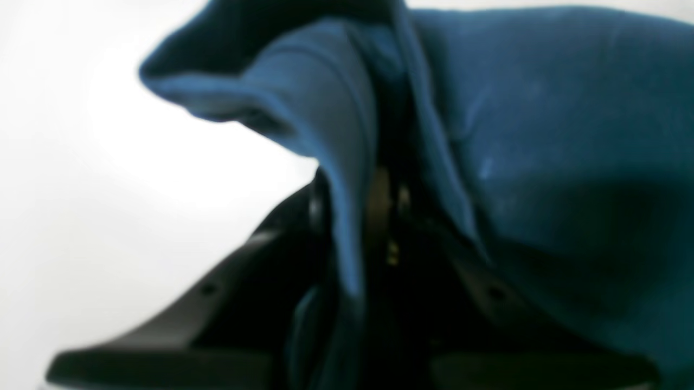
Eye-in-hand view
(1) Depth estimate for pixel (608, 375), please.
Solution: The depth is 4.1 cm.
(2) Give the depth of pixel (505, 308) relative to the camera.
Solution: Roughly 5.9 cm from the viewpoint.
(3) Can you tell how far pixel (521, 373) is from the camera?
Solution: That's 4.0 cm.
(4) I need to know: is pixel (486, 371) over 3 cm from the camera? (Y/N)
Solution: Y
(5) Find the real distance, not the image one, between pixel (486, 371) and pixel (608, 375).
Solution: approx 1.8 cm
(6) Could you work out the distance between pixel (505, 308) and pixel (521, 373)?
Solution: Close to 2.0 cm.
